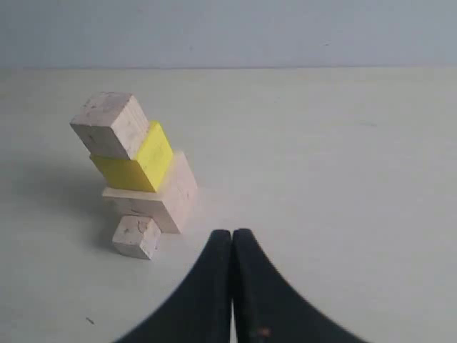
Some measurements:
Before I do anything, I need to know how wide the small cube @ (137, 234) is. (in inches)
2.1

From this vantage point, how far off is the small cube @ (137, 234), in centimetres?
43.0

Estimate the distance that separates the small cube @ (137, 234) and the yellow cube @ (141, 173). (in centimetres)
9.2

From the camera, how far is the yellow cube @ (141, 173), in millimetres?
380

